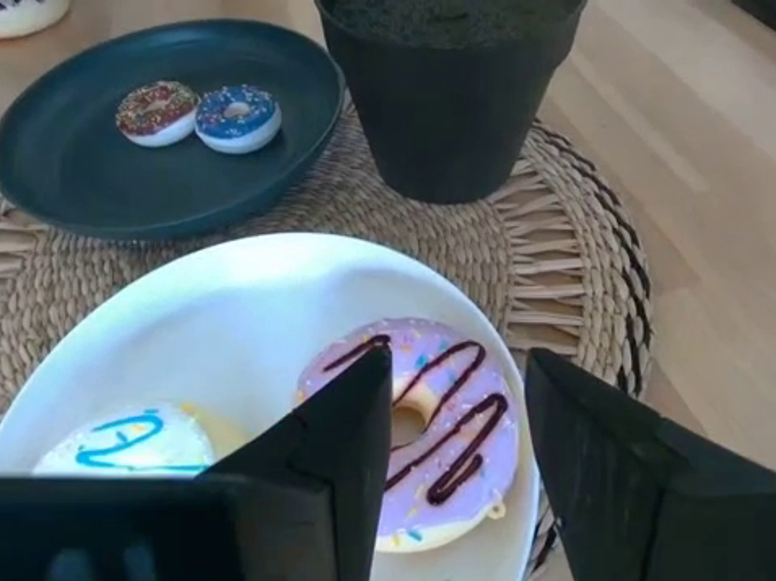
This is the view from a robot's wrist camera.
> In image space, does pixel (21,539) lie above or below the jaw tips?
below
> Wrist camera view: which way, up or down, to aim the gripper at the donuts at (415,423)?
down
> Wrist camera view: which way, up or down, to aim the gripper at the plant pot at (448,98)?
up
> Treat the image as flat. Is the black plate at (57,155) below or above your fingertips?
above
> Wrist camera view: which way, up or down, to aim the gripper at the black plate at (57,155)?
up
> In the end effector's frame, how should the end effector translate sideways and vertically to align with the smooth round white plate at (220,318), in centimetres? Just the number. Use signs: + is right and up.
[-9.9, -4.1]
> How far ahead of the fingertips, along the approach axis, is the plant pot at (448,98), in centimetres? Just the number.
14.4
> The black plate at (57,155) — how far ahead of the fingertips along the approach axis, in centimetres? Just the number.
21.3
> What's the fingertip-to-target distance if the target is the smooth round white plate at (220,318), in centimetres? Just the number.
16.6
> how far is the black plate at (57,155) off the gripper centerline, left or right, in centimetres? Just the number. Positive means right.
-21.4
